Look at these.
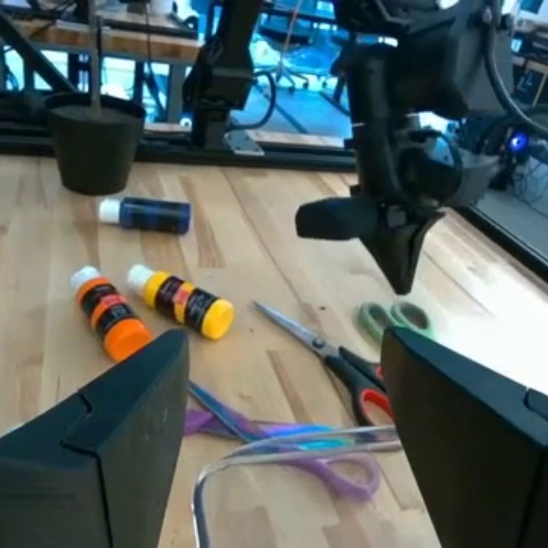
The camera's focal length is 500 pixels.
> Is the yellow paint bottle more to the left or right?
Left.
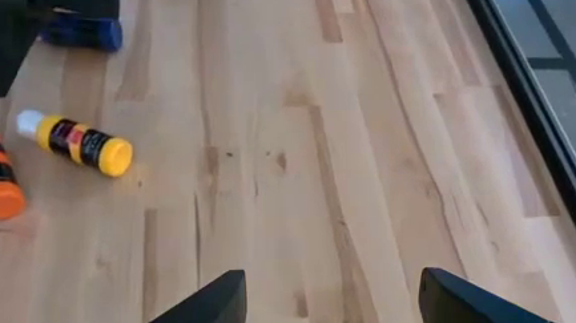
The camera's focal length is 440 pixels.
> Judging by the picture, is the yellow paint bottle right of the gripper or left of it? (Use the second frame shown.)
Left.
